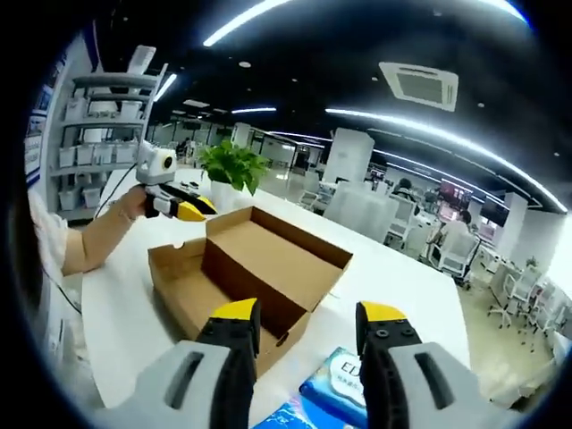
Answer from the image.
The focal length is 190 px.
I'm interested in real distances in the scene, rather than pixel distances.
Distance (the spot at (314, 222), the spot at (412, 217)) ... 177 cm
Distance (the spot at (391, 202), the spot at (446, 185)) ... 228 cm
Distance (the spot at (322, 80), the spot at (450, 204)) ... 299 cm
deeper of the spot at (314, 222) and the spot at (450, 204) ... The spot at (450, 204)
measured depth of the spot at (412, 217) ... 213 cm
